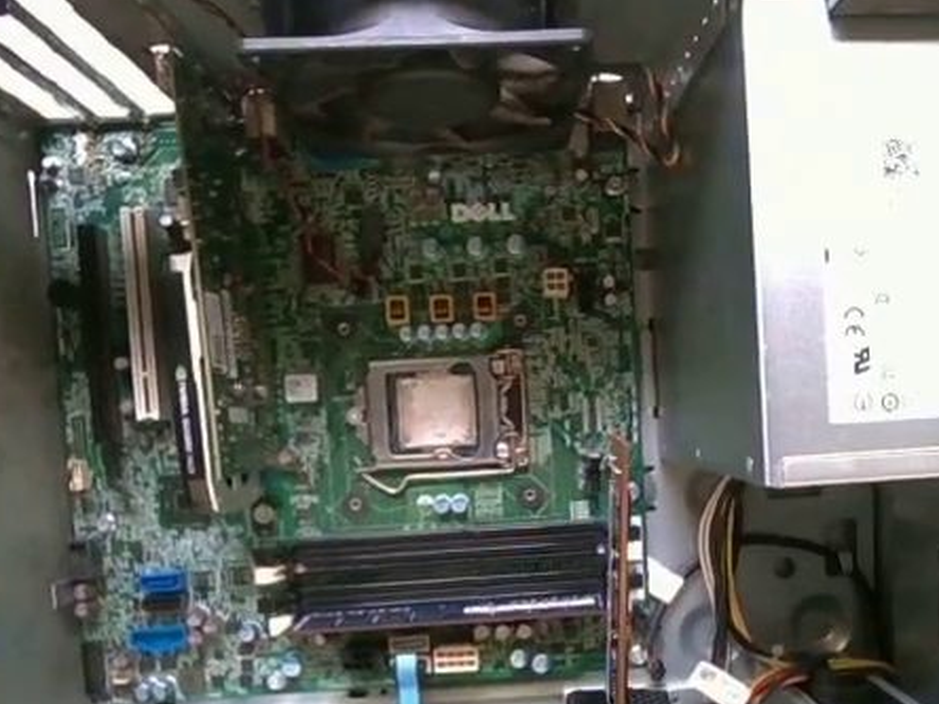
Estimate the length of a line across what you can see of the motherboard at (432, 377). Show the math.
Actual size ≈ 24.5 cm
Edges: (61, 390), (638, 370)
Size in the image = √((638 − 61)² + (390 − 370)²) = 577 px
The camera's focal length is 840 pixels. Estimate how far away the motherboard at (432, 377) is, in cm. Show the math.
Depth = focal length × actual size / size in the image = 840 × 24.5 / 577 = 35.7 cm
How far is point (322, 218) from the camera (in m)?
0.352
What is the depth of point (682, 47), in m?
0.271
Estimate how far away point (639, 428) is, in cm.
36.5
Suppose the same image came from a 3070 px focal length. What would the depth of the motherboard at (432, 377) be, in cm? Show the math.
Depth = focal length × actual size / size in the image = 3070 × 24.5 / 577 = 130.4 cm
